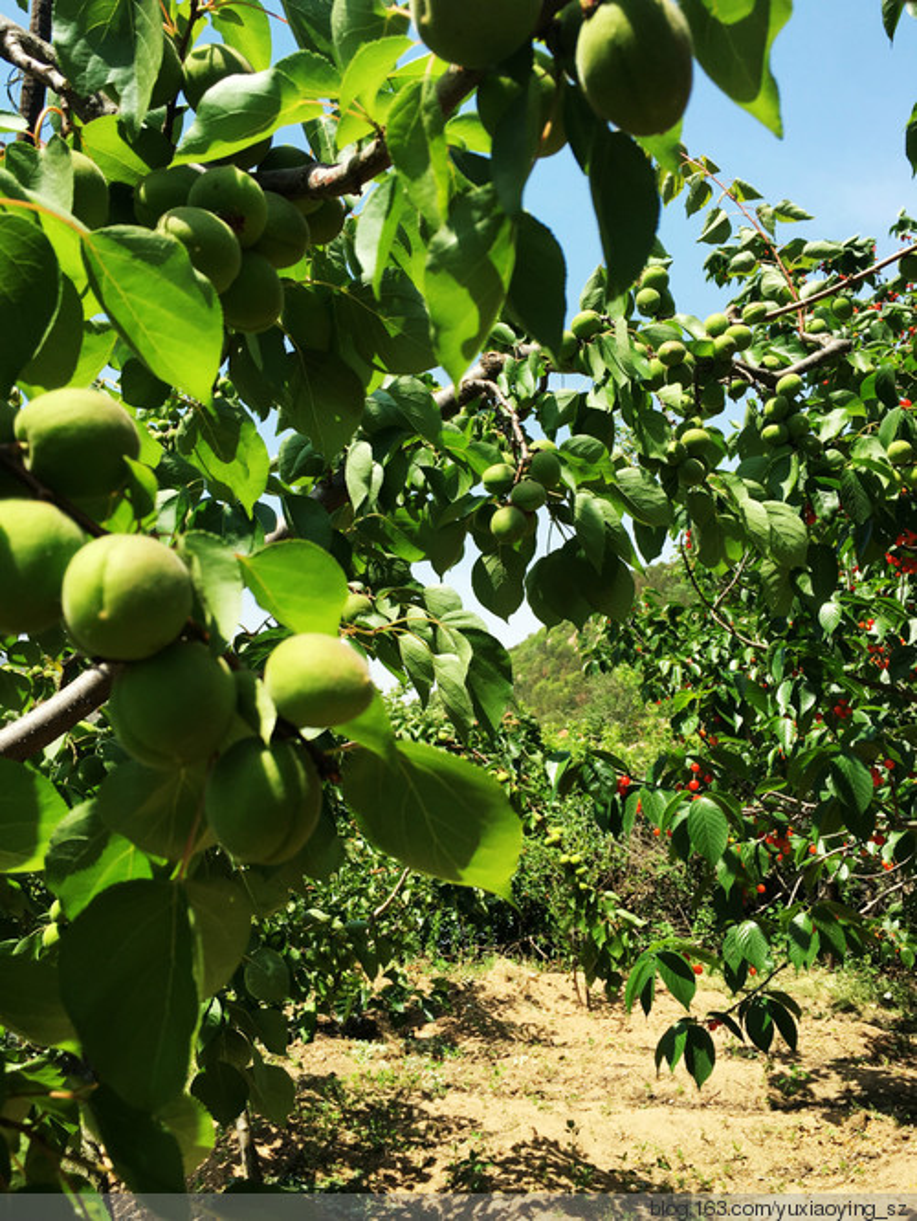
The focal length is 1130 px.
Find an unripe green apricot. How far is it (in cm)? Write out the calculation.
Location: (173, 706)
Edge pixels: (125, 748), (222, 660)
Size in the image = √((222 - 125)² + (748 - 660)²) = 131 px
Actual size ≈ 4.1 cm
Depth = focal length × actual size / size in the image = 1130 × 4.1 / 131 = 35.4 cm
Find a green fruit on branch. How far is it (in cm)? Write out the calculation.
Location: (125, 596)
Edge pixels: (68, 629), (184, 565)
Size in the image = √((184 - 68)² + (629 - 565)²) = 132 px
Actual size ≈ 4.1 cm
Depth = focal length × actual size / size in the image = 1130 × 4.1 / 132 = 35.1 cm
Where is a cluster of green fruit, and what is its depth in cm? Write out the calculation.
Location: (519, 492)
Edge pixels: (492, 536), (551, 442)
Size in the image = √((551 - 492)² + (536 - 442)²) = 111 px
Actual size ≈ 8.0 cm
Depth = focal length × actual size / size in the image = 1130 × 8.0 / 111 = 81.4 cm
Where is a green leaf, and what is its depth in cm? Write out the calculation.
Location: (132, 989)
Edge pixels: (125, 882), (142, 1108)
Size in the image = √((142 - 125)² + (1108 - 882)²) = 227 px
Actual size ≈ 7.6 cm
Depth = focal length × actual size / size in the image = 1130 × 7.6 / 227 = 37.8 cm
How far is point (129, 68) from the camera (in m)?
0.524
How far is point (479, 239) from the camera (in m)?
0.355
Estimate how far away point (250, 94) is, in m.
0.484
